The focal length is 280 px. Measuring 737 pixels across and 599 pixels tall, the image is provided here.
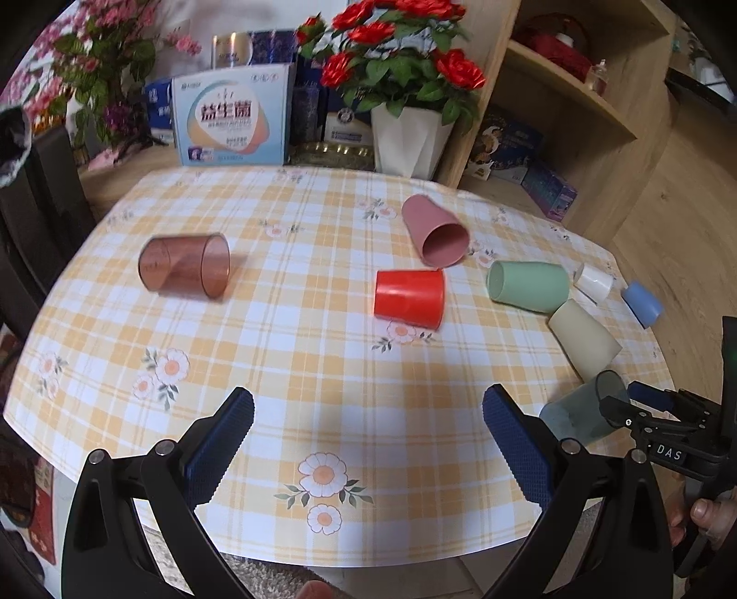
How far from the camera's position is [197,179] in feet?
1.456

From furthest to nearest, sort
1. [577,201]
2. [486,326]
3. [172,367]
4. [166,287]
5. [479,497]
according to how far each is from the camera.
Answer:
[577,201], [486,326], [166,287], [172,367], [479,497]

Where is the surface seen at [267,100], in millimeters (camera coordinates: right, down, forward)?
(-202, -420, 440)

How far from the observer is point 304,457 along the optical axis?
8.03 inches

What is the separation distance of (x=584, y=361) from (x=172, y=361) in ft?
1.541

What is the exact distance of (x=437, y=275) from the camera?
0.893ft

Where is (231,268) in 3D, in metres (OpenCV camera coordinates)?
(-0.163, -0.045, 0.315)

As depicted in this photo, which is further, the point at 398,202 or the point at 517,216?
the point at 517,216

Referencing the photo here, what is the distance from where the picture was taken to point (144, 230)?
1.092ft

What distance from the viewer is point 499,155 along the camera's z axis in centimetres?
70.2

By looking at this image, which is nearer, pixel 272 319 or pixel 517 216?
pixel 272 319

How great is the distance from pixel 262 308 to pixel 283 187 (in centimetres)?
26.8

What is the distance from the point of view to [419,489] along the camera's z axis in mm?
201

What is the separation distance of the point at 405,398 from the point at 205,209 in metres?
0.400

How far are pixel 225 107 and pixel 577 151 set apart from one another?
92.1cm

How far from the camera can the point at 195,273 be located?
9.26 inches

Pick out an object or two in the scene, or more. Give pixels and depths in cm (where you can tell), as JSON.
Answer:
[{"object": "wooden shelf", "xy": [576, 92]}, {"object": "table", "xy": [300, 369], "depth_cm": 25.4}, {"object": "flower pot", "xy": [410, 138], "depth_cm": 45.2}]

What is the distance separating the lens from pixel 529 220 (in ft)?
1.823
